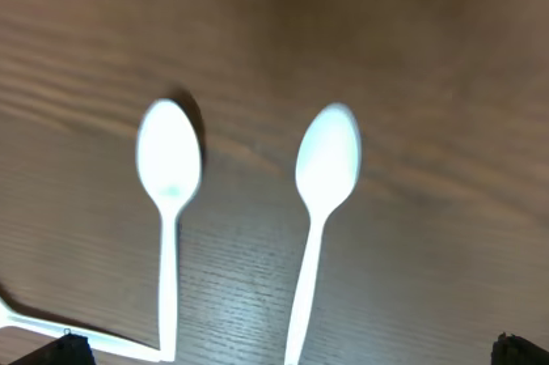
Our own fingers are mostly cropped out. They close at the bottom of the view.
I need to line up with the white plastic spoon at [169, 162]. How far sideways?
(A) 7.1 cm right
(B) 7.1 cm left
(B)
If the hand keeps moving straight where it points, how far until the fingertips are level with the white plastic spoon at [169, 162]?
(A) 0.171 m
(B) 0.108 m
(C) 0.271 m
(A)
